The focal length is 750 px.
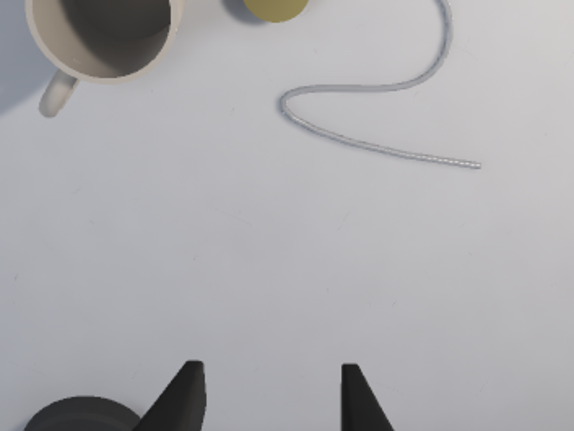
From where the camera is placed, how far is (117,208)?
465 millimetres

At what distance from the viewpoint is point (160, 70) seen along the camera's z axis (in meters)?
0.431

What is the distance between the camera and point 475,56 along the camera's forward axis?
441mm

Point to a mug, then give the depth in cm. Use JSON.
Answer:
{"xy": [104, 7], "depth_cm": 41.0}

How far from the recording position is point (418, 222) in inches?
19.06

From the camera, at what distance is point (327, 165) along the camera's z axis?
0.463 m

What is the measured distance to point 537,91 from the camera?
453mm
